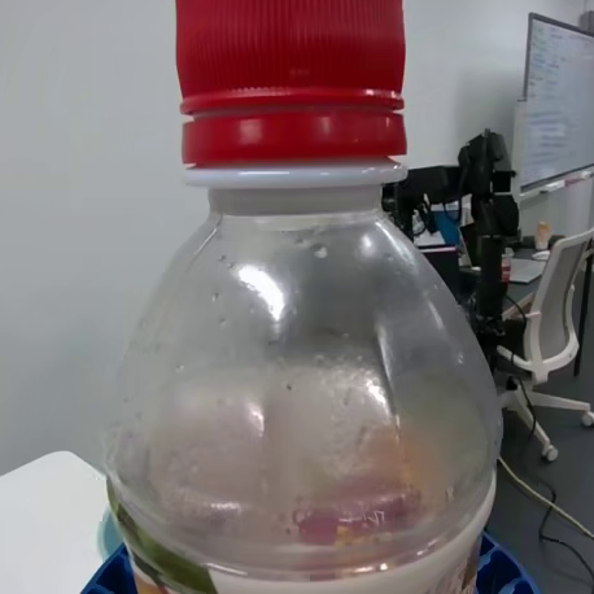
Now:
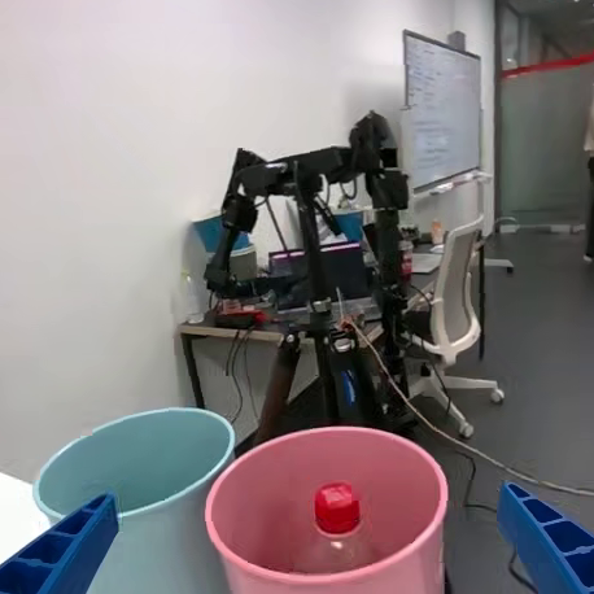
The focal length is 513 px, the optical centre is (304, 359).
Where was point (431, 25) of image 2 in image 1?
[562, 4]
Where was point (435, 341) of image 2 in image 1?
[526, 356]
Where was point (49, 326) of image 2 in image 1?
[140, 309]
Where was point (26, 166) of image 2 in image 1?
[131, 153]
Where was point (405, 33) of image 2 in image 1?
[531, 16]
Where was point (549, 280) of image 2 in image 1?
out of view
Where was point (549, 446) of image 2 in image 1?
out of view
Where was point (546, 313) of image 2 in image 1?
out of view
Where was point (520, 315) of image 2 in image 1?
out of view
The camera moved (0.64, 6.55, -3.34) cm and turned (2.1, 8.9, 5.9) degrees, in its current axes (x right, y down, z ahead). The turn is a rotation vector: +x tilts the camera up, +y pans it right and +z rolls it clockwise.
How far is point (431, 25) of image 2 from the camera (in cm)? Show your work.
Same point in image 1: (562, 4)
Lens distortion: too large to triangulate
Estimated depth ≈ 390.7 cm
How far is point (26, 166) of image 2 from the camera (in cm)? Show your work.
Same point in image 1: (131, 153)
Lens distortion: small
Corrected for the turn = (131, 153) rotated by (-2.1, -8.9, -5.9) degrees = (19, 185)
Disparity in y = 185 - 166 = 19 px
Pixels from centre = 185 - 359 = -174 px
Depth = (focal length × move down - pixels from centre × move ahead) / disparity = (513 × 6.55 - (-174) × (-3.34)) / 19 = (3360.15 - 581.16) / 19 = 2778.99 / 19 = 146.3 cm
